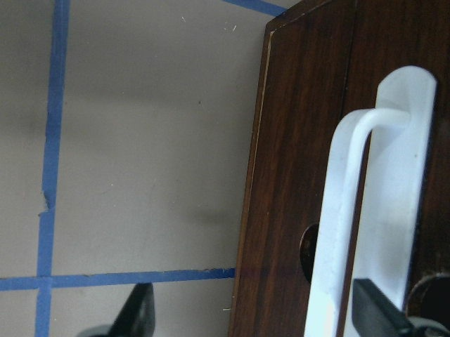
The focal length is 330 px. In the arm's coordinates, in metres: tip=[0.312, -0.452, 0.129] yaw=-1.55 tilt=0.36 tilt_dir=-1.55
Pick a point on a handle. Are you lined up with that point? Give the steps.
Handle: pixel (399, 122)
Spot straight below the gripper: (186, 222)
Offset right in the image ≈ 0.059 m
Offset up in the image ≈ 0.079 m
Image right, in the arm's axes = (cos(yaw), sin(yaw)) = (cos(-1.55), sin(-1.55)) = (0.021, -1.000)
Image up, in the arm's axes = (-sin(yaw), cos(yaw)) = (1.000, 0.021)
Move = offset right * image right + offset up * image up = 0.059 * (0.021, -1.000) + 0.079 * (1.000, 0.021) = (0.080, -0.057) m
New position = tip + move = (0.312, -0.452) + (0.080, -0.057) = (0.392, -0.509) m
Distance to move = sqrt(0.080^2 + (-0.057)^2) = 0.098 m
Lined up (within 0.02 m)? 0.098 >= 0.02, so no
